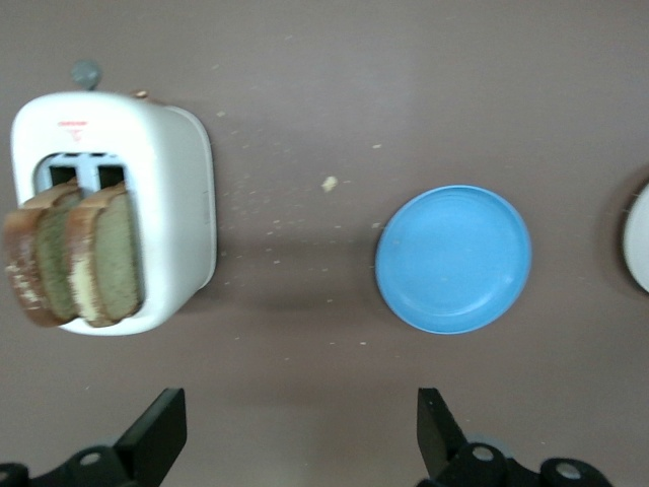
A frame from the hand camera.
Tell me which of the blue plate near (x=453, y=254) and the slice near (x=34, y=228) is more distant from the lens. The blue plate
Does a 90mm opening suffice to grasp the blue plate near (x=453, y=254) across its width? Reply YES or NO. NO
